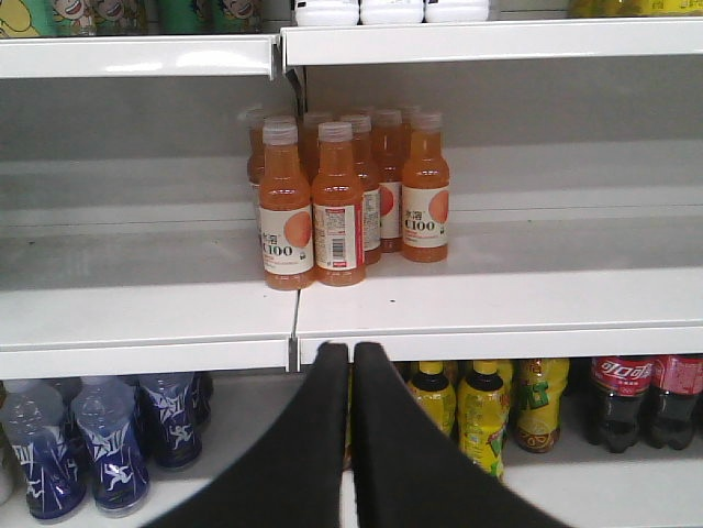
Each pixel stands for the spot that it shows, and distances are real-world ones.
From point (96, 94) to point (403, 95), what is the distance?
456mm

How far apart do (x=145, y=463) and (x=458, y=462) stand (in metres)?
0.841

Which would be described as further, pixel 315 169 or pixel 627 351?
pixel 315 169

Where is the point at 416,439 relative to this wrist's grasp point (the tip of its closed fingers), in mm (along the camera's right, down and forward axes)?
(10, -3, -42)

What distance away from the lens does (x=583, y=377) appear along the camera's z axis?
2.844ft

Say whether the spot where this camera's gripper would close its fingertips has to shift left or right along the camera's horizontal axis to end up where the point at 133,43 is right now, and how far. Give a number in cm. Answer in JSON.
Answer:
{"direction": "left", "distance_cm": 17.6}

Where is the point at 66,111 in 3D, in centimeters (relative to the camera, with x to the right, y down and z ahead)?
(-41.8, -20.3, 81.3)

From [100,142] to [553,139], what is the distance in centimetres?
69.6

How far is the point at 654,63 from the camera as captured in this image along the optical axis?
2.658 feet

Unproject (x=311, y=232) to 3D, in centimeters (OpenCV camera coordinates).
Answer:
(-4.5, -1.9, 66.0)

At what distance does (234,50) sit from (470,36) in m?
0.198

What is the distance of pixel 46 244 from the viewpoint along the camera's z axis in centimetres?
83.2

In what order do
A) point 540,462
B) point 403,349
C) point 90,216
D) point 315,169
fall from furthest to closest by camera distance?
point 90,216
point 540,462
point 315,169
point 403,349

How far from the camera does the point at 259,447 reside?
0.253 ft

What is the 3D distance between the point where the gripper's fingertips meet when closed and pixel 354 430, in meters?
0.018

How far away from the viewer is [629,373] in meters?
0.755

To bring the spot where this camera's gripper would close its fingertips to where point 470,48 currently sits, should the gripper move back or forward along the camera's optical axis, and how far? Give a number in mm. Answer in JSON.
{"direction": "forward", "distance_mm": 338}

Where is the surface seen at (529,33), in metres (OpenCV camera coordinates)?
(0.152, -0.179, 0.454)

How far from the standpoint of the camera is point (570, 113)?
0.836 metres

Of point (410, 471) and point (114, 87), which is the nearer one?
point (410, 471)

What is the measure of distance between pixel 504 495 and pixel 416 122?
658 mm

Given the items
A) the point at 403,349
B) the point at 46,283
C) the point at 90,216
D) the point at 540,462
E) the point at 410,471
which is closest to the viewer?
the point at 410,471

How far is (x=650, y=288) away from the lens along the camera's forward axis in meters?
0.650

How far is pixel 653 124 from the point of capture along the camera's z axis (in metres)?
0.843

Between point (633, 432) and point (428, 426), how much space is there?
849 millimetres

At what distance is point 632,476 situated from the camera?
0.764 m
